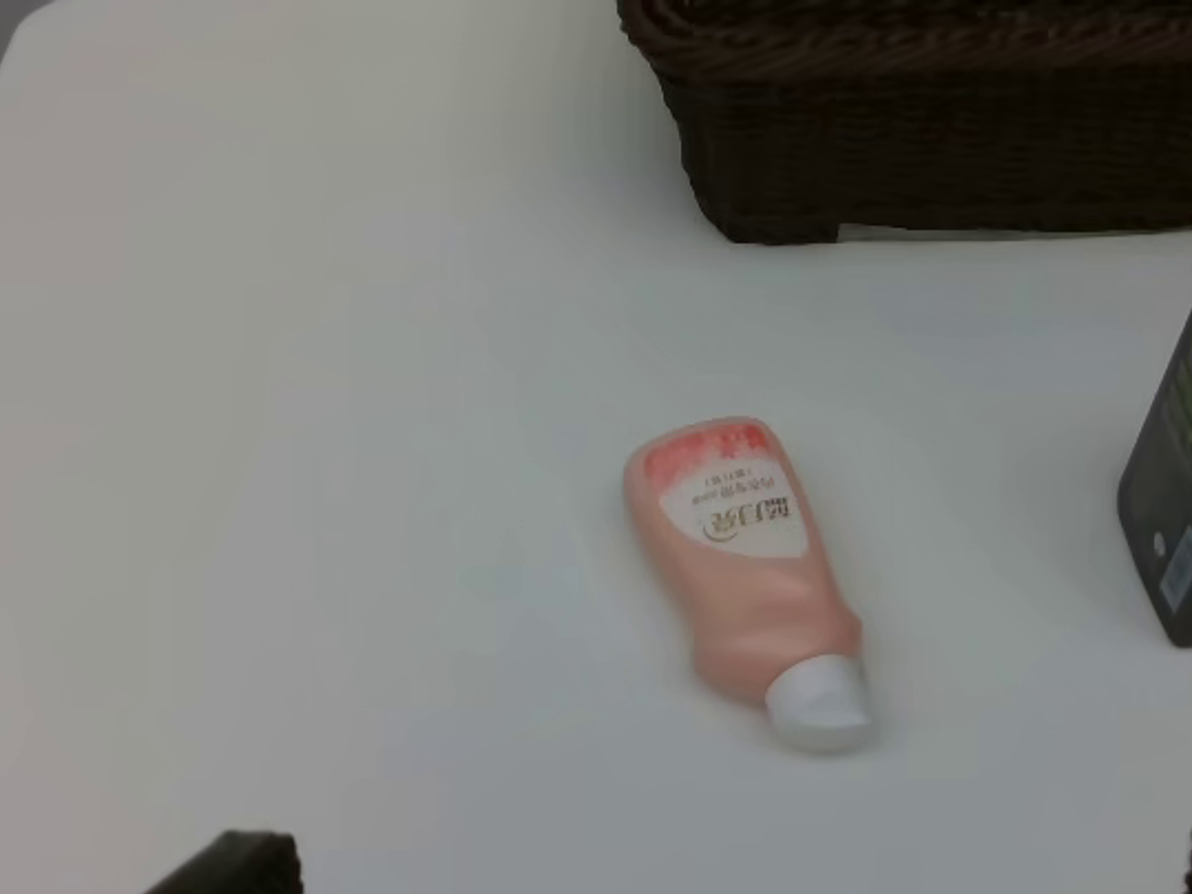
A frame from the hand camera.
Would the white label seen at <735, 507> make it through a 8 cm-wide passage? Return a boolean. True
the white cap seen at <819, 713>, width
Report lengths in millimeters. Best guess: 27 mm.
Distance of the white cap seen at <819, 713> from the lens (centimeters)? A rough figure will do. It's about 38 cm away.
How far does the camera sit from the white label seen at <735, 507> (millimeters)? Maybe 414 mm.
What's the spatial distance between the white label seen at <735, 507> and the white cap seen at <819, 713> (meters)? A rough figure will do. Just about 0.07 m.
